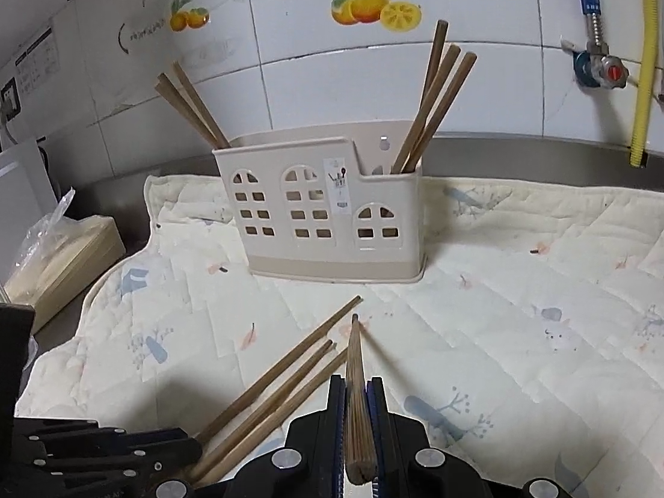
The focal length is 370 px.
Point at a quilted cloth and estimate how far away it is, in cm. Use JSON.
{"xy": [544, 348], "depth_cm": 25.6}
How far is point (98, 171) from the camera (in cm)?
53.4
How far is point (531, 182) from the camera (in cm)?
36.7
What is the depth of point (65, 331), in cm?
37.8
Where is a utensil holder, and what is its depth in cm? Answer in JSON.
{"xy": [320, 207], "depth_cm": 32.3}
